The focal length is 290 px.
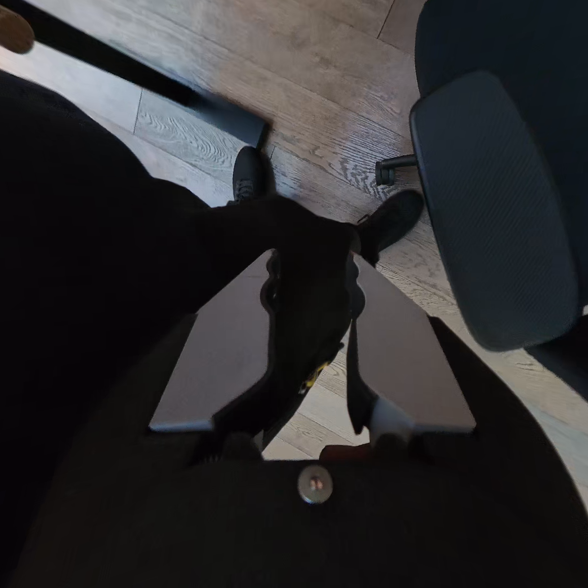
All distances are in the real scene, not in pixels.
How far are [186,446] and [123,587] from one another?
0.070 feet

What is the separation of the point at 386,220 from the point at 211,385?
2.485ft

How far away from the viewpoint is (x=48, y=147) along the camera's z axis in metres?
0.18

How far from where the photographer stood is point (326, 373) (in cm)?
105.3

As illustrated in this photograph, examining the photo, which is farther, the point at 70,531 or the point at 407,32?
the point at 407,32

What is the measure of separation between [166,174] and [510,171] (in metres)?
1.00

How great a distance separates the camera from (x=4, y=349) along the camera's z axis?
147 mm

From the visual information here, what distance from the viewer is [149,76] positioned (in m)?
0.70

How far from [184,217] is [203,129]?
0.82 m

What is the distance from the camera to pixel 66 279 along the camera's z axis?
0.17 meters

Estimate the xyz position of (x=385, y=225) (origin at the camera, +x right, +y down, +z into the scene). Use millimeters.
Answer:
(248, -183, 745)

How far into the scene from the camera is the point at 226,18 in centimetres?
76.8

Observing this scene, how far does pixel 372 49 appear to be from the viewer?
0.69 meters

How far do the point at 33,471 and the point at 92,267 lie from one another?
105 millimetres

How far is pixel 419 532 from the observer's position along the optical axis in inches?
1.75

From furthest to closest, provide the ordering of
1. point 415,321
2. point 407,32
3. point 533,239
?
point 407,32 → point 533,239 → point 415,321

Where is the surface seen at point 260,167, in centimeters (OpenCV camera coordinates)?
(-9.0, -36.8, 83.2)

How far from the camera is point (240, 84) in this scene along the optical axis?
81.3 centimetres

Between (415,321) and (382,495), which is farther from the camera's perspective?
(415,321)

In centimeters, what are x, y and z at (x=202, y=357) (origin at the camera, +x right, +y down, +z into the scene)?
(-2.4, 1.7, 8.1)

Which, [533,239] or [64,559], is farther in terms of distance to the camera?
[533,239]

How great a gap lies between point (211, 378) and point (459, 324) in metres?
0.95

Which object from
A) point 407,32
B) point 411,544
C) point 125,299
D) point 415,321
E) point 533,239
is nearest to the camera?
point 411,544
